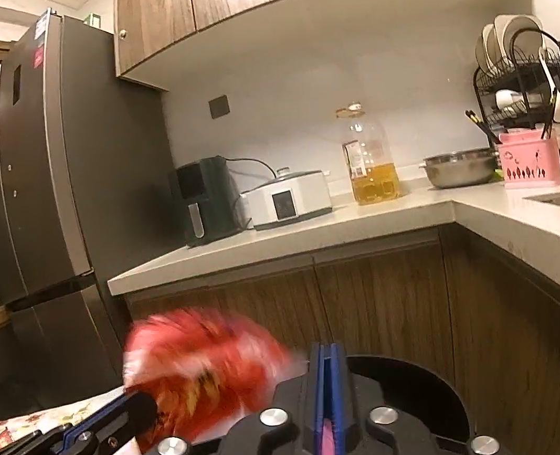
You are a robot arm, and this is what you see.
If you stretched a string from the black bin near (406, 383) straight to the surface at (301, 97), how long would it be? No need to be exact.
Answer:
Just about 121 centimetres.
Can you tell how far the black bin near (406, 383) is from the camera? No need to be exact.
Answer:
Around 24 centimetres.
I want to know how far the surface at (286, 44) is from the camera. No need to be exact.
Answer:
Depth: 123 centimetres.
